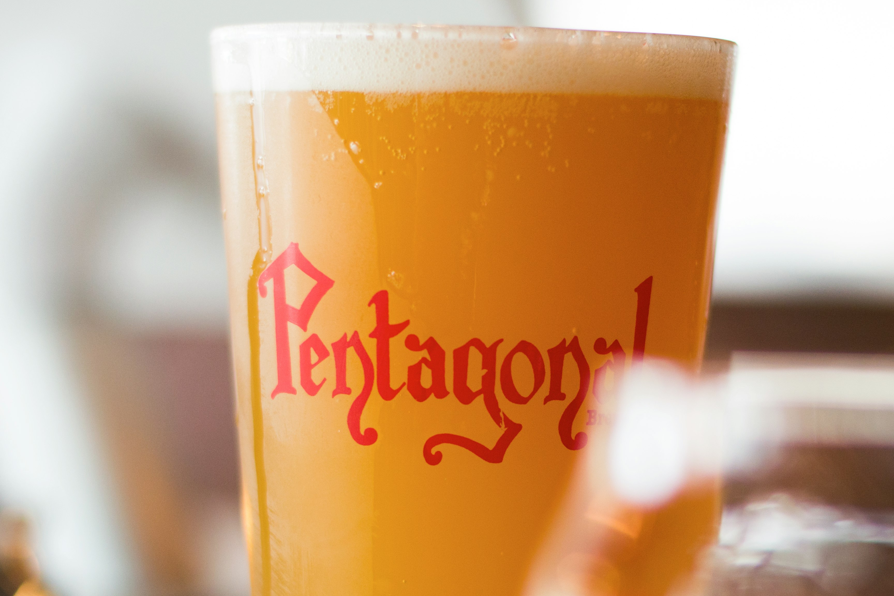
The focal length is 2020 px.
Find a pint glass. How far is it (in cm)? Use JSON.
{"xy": [436, 375], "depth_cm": 33.7}
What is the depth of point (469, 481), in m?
0.339
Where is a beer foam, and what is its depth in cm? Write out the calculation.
Position in the image: (468, 59)
Endpoints: (214, 56), (730, 67)
Span in the image = √((730 - 214)² + (67 - 56)²) = 516 px
Physical span ≈ 8.6 cm
Depth = focal length × physical span / span in the image = 2020 × 8.6 / 516 = 33.7 cm
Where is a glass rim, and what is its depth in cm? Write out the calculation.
Position in the image: (450, 33)
Endpoints: (211, 33), (733, 44)
Span in the image = √((733 - 211)² + (44 - 33)²) = 522 px
Physical span ≈ 8.7 cm
Depth = focal length × physical span / span in the image = 2020 × 8.7 / 522 = 33.7 cm
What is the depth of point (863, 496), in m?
0.297
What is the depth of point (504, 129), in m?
0.335
